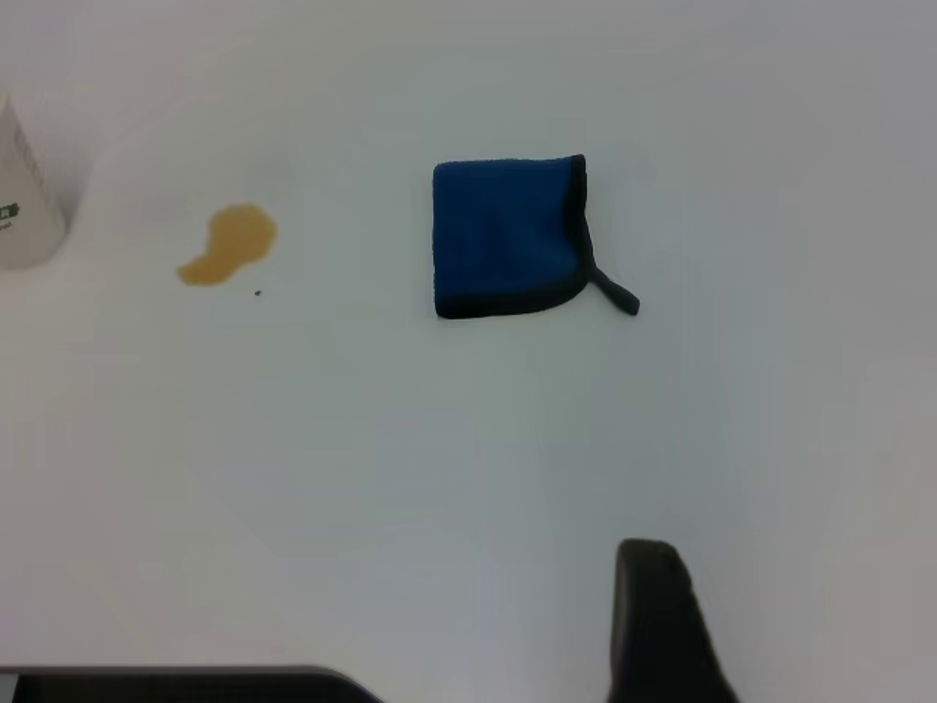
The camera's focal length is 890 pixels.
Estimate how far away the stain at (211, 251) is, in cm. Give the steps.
Actual size: about 7.3 cm
Opposite edges: (178, 272), (269, 217)
Size in pixels = sqrt((269 - 178)^2 + (272 - 217)^2) = 106 px
Distance from the camera = focal length * actual size / size in pixels = 890 * 7.3 / 106 = 61.3 cm
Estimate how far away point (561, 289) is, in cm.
57.6
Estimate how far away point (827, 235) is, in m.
0.591
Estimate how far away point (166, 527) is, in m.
0.513
